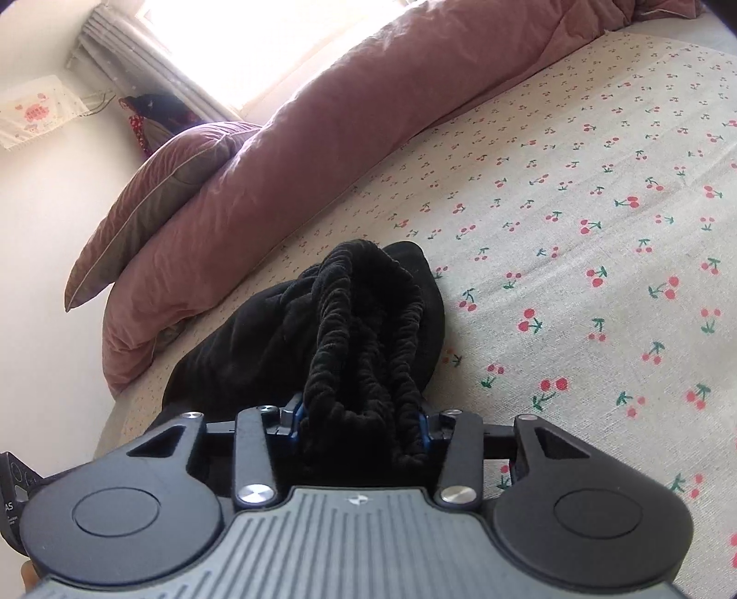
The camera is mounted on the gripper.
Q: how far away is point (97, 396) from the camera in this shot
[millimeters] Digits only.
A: 1207
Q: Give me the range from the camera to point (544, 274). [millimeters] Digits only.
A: 177
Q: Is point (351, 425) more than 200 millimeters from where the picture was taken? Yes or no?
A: No.
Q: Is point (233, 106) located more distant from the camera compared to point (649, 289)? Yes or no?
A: Yes.
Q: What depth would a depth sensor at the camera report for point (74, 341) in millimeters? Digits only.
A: 1206
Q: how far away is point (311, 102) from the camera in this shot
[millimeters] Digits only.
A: 433
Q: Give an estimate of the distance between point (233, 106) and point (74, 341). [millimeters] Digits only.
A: 1866
